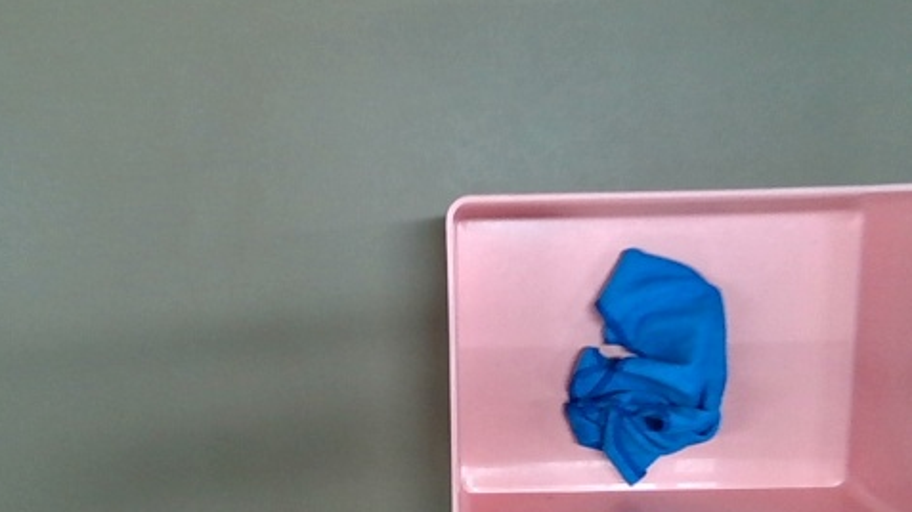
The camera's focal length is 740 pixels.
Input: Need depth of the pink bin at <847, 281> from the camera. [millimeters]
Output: The camera is 549 millimeters from the pink bin at <847, 281>.
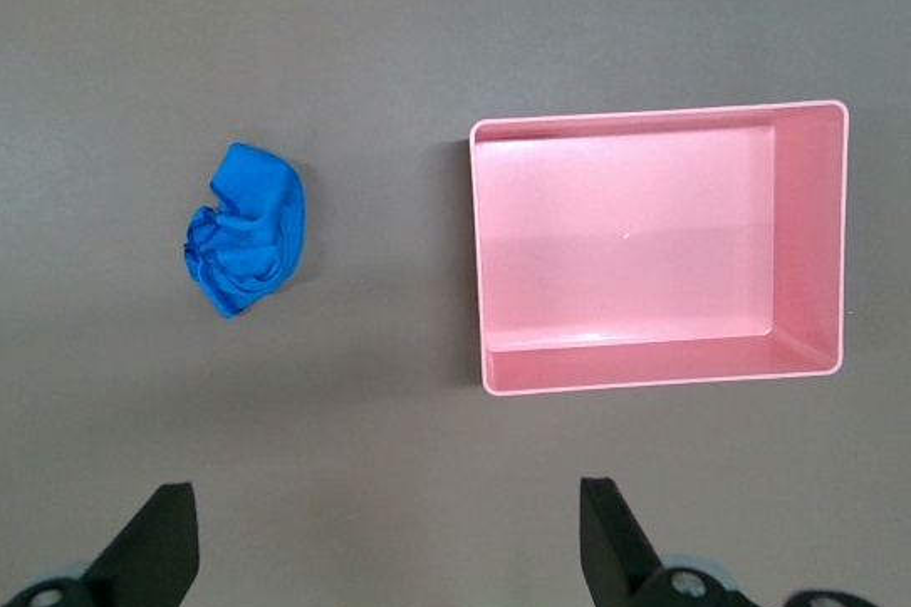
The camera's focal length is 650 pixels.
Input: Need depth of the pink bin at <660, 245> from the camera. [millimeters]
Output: The camera is 657 millimeters from the pink bin at <660, 245>.
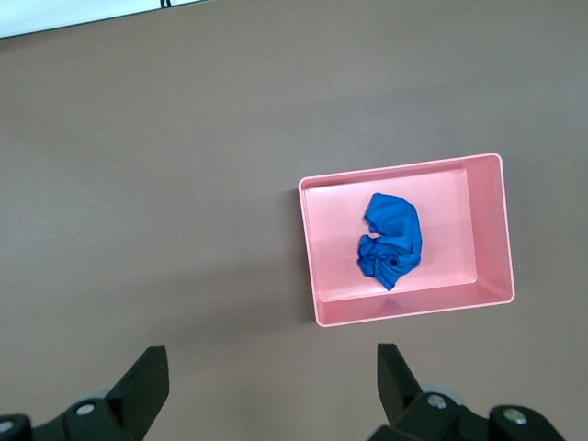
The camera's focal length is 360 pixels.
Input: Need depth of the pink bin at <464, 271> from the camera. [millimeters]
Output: The camera is 664 millimeters from the pink bin at <464, 271>.
